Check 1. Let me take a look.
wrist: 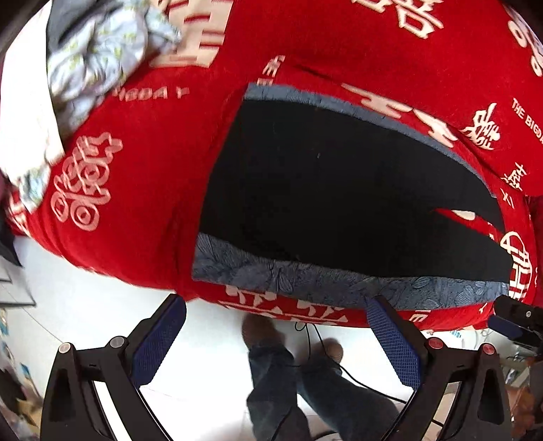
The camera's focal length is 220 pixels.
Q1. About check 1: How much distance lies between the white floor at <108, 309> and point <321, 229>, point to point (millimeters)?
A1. 916

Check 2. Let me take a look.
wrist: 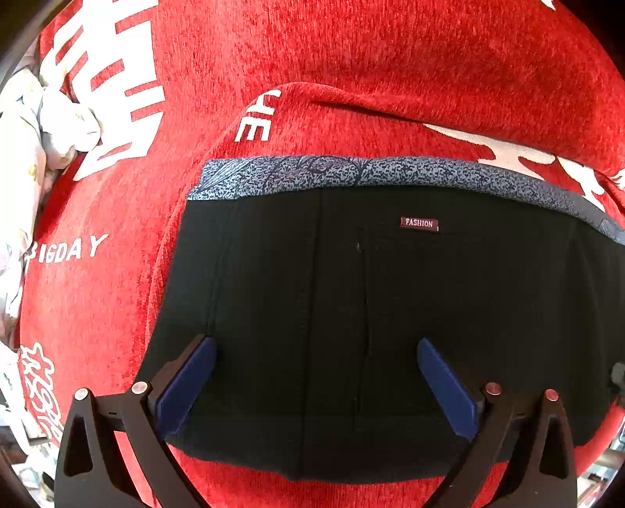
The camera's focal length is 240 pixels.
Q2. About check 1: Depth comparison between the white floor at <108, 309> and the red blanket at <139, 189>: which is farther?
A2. white floor

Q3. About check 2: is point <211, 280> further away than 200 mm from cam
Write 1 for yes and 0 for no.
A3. 0

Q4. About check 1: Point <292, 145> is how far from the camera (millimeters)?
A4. 340

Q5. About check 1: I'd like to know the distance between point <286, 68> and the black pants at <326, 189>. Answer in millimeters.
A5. 343

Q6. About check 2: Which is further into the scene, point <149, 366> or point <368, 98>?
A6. point <368, 98>

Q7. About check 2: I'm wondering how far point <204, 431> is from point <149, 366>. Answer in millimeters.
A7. 51

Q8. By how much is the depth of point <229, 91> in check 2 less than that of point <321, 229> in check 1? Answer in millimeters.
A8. 114

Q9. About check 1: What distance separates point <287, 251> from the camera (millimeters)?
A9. 318

